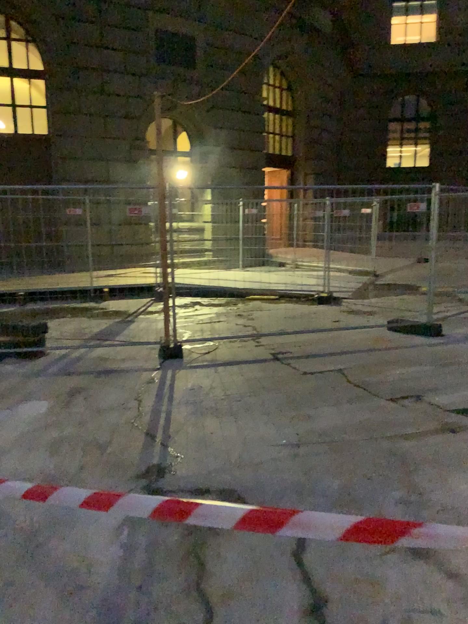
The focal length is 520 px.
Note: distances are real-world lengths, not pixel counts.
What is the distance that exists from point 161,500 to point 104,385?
4055 millimetres

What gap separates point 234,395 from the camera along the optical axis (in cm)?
472

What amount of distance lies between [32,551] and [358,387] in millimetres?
3313

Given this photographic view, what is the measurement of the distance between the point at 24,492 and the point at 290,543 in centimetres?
162

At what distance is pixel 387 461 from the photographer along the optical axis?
3336 millimetres

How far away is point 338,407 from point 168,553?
2334 mm

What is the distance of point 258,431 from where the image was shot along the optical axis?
152 inches

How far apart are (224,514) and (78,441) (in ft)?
9.81

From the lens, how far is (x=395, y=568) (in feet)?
7.47

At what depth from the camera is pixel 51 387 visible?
193 inches

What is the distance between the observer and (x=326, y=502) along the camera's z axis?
2.89 meters

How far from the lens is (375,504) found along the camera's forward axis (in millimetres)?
2846

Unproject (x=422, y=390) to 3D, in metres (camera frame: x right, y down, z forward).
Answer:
(1.73, 0.78, 4.77)

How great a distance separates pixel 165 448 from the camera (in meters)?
3.57

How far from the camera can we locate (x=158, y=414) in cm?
422

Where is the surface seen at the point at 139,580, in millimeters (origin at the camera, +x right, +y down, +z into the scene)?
(-405, 1184, 2232)

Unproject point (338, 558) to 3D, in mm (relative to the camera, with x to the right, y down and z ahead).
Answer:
(483, 1155, 2367)
